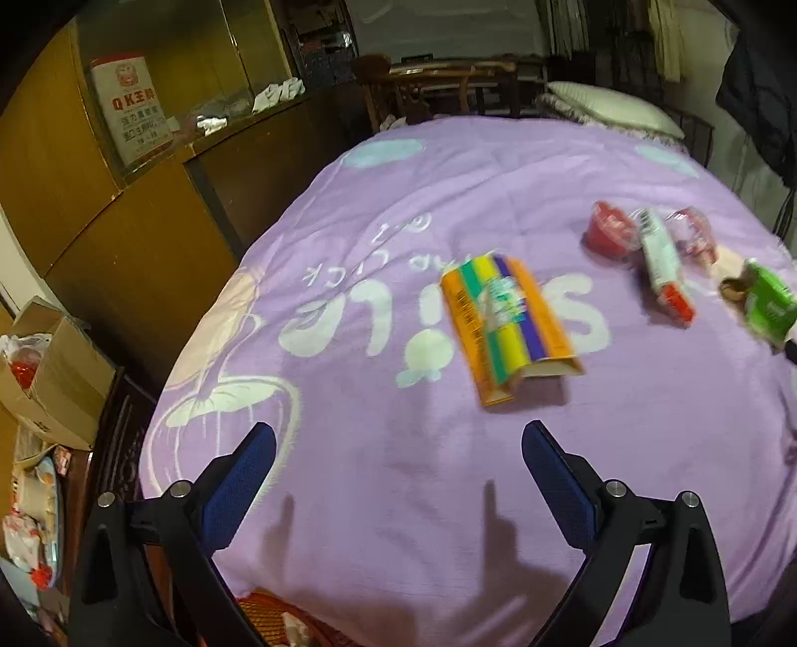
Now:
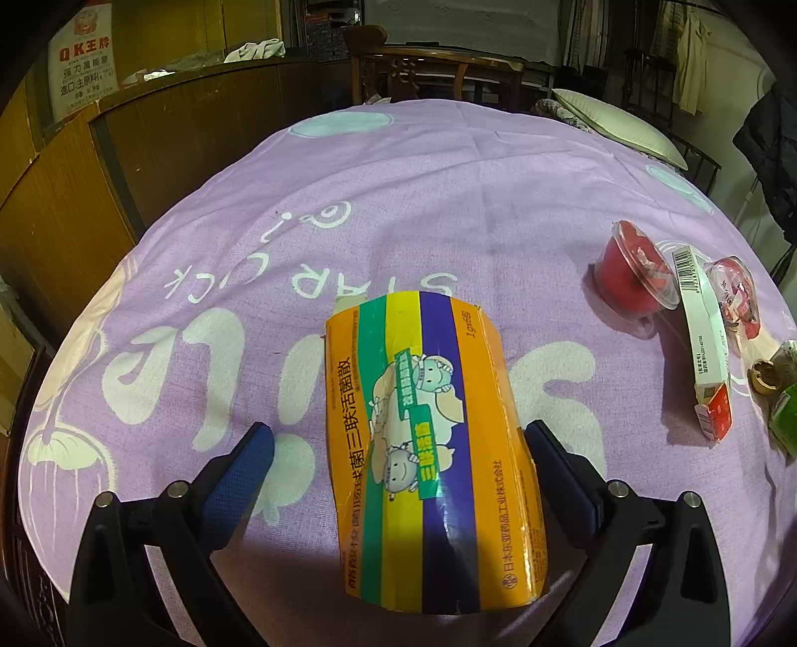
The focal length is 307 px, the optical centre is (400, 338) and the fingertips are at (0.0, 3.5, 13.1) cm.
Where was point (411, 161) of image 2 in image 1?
[457, 180]
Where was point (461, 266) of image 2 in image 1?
[506, 243]
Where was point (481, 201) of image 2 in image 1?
[509, 202]
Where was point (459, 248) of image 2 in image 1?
[502, 233]
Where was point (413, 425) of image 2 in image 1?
[503, 301]
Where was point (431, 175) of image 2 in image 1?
[474, 188]
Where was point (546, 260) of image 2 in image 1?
[556, 233]
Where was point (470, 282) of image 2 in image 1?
[513, 251]
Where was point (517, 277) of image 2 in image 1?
[539, 245]
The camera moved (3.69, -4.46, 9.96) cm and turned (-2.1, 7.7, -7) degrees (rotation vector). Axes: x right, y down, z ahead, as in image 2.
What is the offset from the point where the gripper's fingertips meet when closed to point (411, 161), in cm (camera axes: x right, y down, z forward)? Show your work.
Match in image 1: (457, 180)
Lens distortion: too large to triangulate
Estimated depth ≈ 23.7 cm
Right of the camera ≈ 1.0 cm
Down from the camera ≈ -15.5 cm
From the fingertips = (right, down, depth) - fingertips = (1.0, -15.5, 23.7) - (0.0, 3.5, 13.1) = (1.0, -19.0, 10.6) cm
Between the fingers? no
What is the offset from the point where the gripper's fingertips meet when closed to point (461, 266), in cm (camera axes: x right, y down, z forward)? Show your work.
Match in image 1: (506, 243)
Lens distortion: too large to triangulate
Estimated depth ≈ 15.6 cm
Right of the camera ≈ 3.2 cm
Down from the camera ≈ -3.8 cm
From the fingertips = (right, down, depth) - fingertips = (3.2, -3.8, 15.6) - (0.0, 3.5, 13.1) = (3.2, -7.3, 2.5) cm
Between the fingers? no
